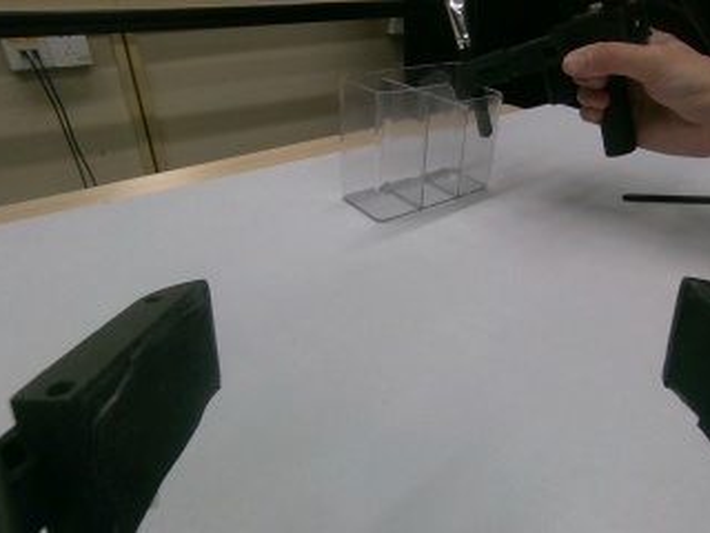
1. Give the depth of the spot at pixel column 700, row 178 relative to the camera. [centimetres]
44.9 centimetres
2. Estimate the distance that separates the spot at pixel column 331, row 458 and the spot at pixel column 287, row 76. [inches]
61.1 inches
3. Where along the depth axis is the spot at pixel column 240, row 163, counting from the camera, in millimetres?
536 millimetres
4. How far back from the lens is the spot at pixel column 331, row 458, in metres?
0.204 metres
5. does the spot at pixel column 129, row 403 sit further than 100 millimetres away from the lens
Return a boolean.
False
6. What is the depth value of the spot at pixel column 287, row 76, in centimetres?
157.7 centimetres
